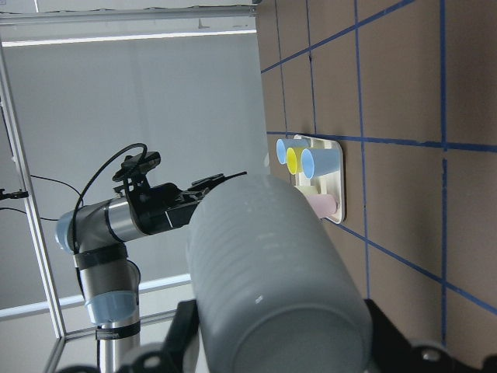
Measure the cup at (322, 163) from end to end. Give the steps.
Actual size ≈ 9.9 cm
Opposite edges: (300, 163), (339, 163)
Size in pixels = 339 - 300 = 39 px
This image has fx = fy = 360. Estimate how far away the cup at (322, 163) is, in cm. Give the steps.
Depth = focal length · actual size / size in pixels = 360 · 9.9 / 39 = 91.4 cm
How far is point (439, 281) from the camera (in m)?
0.62
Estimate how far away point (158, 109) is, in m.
2.27
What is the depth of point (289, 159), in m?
1.02
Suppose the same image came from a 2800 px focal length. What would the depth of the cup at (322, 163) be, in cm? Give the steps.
Depth = focal length · actual size / size in pixels = 2800 · 9.9 / 39 = 710.8 cm
